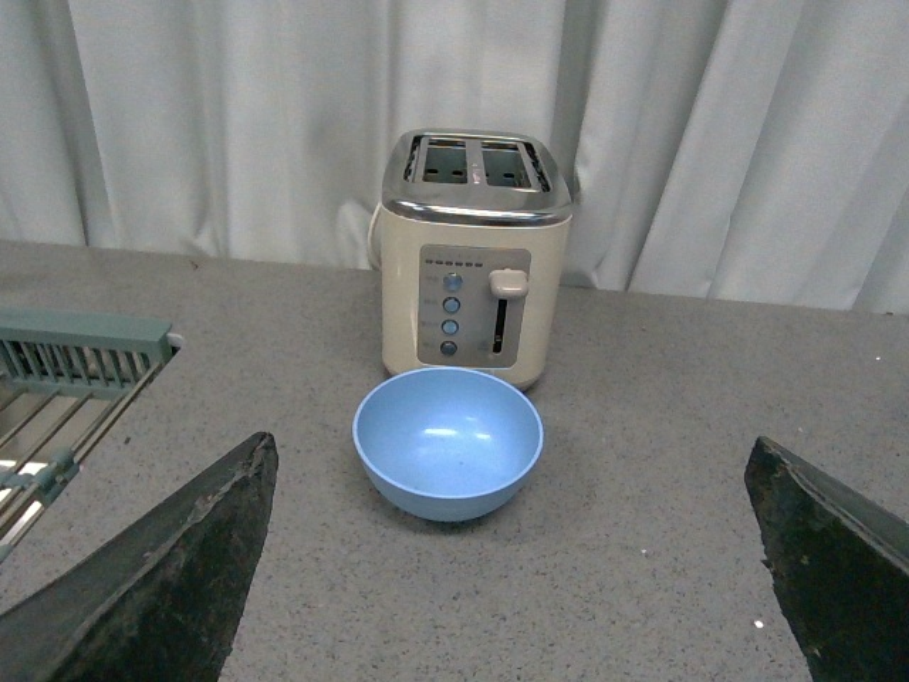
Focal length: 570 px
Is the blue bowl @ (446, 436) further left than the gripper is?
Yes

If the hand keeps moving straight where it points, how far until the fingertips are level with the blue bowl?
28.8 cm

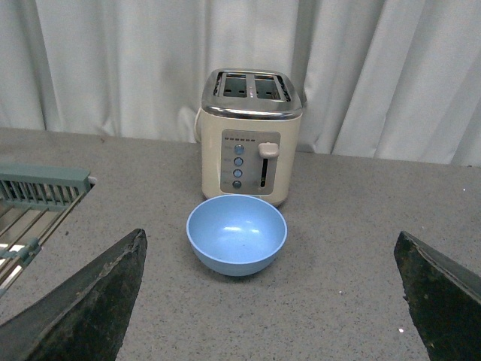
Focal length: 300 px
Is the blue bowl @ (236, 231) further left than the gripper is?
Yes

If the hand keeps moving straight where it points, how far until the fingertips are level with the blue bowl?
28.8 cm

